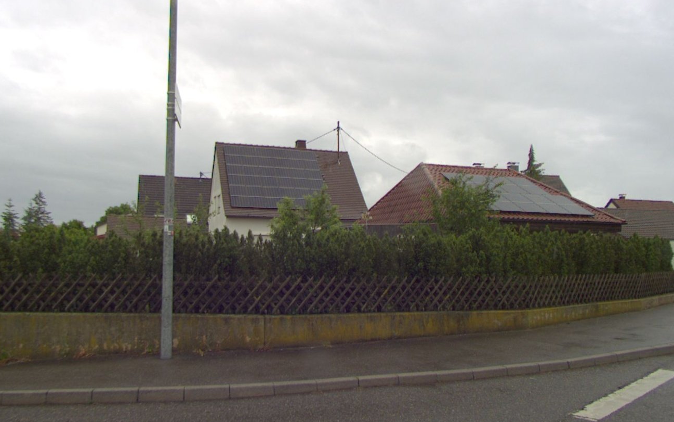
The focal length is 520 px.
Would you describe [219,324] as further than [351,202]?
No

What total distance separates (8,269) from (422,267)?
6637 millimetres

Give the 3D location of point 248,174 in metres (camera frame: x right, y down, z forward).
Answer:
(-5.54, -2.23, 32.04)

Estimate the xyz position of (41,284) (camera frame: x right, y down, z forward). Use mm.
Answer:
(-4471, 1061, 7302)

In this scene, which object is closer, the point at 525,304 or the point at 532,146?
the point at 525,304

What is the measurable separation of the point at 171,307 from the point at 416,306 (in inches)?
176

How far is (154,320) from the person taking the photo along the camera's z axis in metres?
7.40

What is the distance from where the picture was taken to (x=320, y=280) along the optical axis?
26.7 feet

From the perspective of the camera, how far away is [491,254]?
32.6 ft

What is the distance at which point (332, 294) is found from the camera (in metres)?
8.16

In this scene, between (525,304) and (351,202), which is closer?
(525,304)

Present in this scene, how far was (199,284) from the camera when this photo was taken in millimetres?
7613

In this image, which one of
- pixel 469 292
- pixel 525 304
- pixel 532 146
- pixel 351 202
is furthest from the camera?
pixel 532 146

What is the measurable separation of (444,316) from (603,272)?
17.3 feet

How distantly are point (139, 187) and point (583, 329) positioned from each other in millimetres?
47364

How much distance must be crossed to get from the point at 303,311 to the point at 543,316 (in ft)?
15.7

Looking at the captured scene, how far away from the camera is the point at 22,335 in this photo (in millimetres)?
7119

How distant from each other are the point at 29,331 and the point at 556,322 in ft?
30.4

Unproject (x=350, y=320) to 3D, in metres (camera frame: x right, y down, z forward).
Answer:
(0.20, 1.67, 8.20)

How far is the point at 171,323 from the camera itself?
22.9 feet

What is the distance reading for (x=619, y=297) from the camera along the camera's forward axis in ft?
40.9

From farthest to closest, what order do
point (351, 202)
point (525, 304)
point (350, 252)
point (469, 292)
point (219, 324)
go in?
1. point (351, 202)
2. point (525, 304)
3. point (469, 292)
4. point (350, 252)
5. point (219, 324)

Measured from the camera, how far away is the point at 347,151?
36.7 metres
